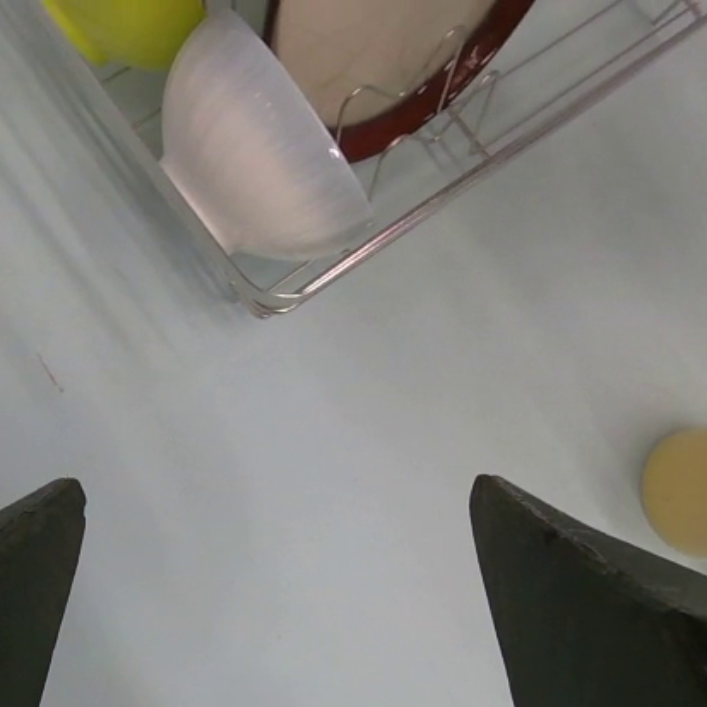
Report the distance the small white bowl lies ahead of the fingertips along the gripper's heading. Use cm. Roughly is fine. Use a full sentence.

Along where the gripper points, the separation between its tips and the small white bowl is 16 centimeters.

